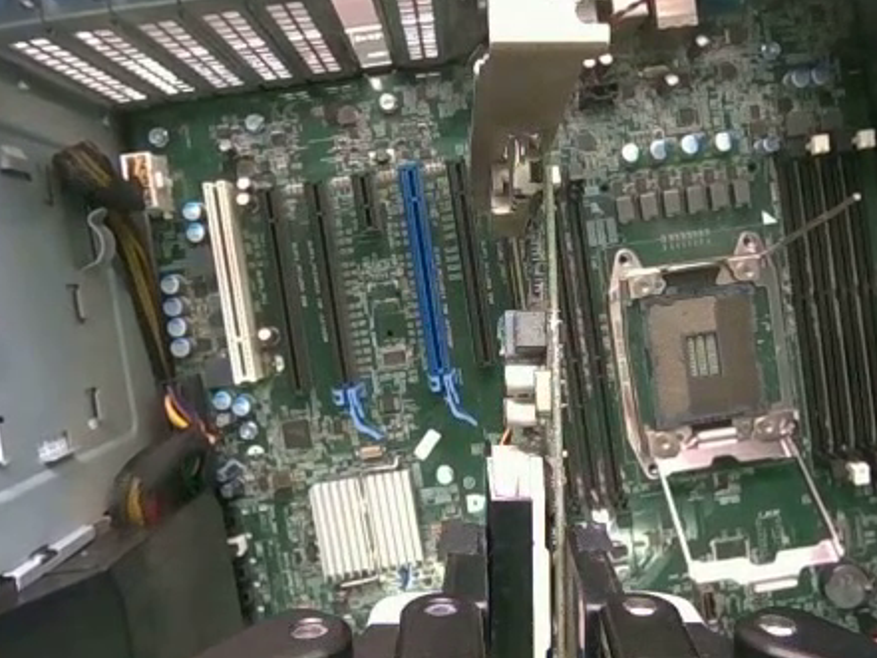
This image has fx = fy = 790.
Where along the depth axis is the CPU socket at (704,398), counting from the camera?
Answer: 34.6 centimetres from the camera.
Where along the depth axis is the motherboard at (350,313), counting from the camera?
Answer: 34.2 centimetres from the camera.
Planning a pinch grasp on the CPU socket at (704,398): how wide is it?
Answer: Just about 7.6 centimetres.
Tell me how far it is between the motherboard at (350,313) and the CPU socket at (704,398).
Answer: They're about 16.0 centimetres apart.
